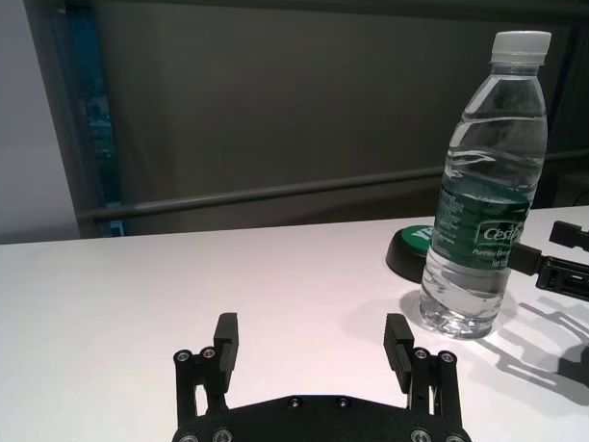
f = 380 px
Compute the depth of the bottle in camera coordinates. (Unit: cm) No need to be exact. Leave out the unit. 27
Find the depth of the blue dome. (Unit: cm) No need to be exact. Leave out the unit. Not in view.
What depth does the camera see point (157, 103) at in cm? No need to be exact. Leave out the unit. 80
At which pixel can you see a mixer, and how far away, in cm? Not in view.
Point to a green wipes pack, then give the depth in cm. Green wipes pack not visible.
